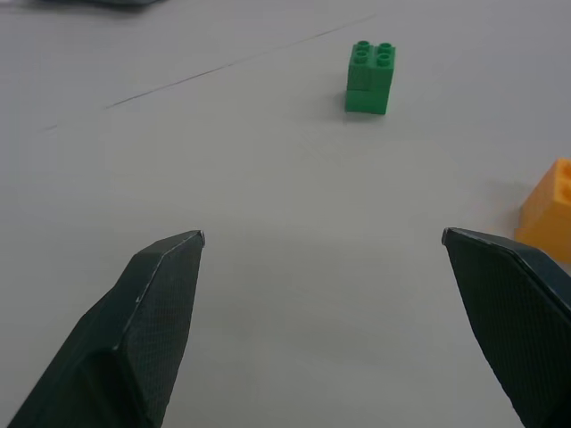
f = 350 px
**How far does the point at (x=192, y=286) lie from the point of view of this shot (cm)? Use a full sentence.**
The distance from the camera to the point at (x=192, y=286) is 9.0 cm.

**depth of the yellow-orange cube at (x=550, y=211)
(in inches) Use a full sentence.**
The camera is separated from the yellow-orange cube at (x=550, y=211) by 6.2 in.

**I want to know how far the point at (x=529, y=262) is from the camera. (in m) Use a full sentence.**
Along the camera's viewing axis, the point at (x=529, y=262) is 0.069 m out.

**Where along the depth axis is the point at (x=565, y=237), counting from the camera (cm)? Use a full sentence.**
The depth of the point at (x=565, y=237) is 15.8 cm.

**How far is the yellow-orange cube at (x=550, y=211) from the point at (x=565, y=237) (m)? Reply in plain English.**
Straight-line distance, the yellow-orange cube at (x=550, y=211) to the point at (x=565, y=237): 0.014 m.

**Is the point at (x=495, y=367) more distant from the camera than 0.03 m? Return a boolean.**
True

